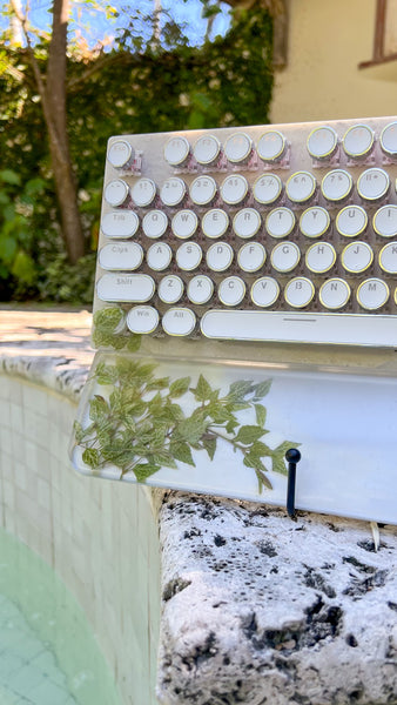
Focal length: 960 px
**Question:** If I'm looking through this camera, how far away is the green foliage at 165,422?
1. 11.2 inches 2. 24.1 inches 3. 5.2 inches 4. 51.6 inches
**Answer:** 2. 24.1 inches

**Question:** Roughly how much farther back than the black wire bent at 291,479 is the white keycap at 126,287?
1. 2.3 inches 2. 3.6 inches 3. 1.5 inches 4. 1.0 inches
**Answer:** 2. 3.6 inches

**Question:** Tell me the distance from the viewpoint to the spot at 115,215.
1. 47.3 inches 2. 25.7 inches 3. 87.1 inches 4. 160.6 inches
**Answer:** 2. 25.7 inches

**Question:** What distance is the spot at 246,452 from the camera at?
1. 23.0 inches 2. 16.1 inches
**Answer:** 1. 23.0 inches

